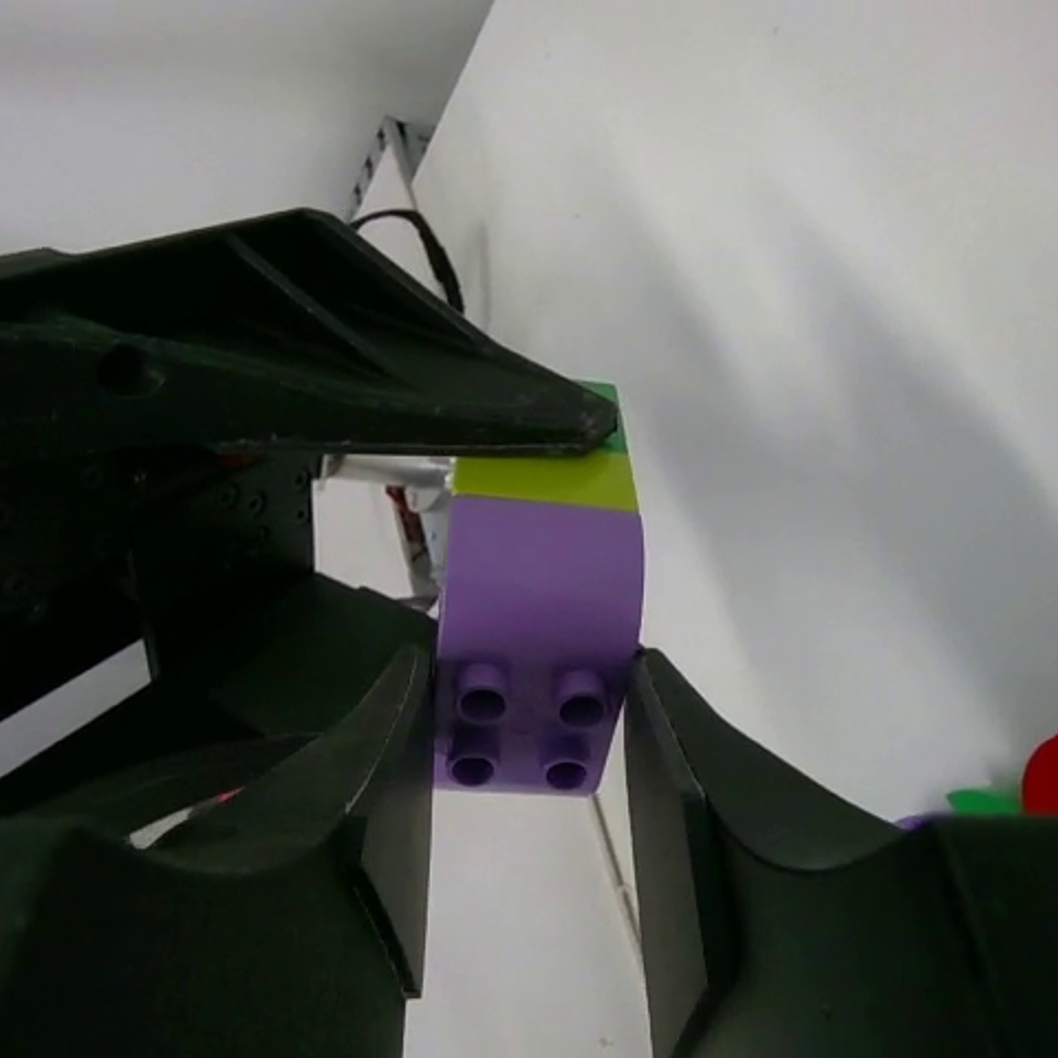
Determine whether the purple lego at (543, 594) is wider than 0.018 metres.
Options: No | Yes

Yes

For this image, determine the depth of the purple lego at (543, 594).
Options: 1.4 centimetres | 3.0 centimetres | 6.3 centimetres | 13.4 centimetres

13.4 centimetres

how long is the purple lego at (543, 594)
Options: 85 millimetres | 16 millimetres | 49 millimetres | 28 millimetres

49 millimetres

